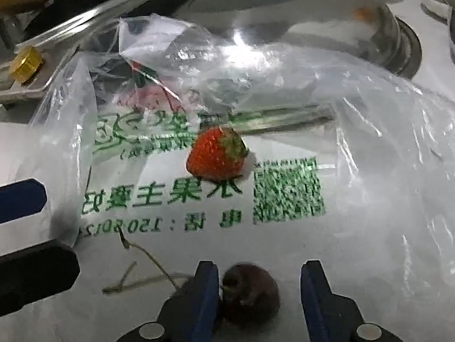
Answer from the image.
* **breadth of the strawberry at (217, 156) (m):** 0.033
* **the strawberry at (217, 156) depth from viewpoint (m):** 0.190
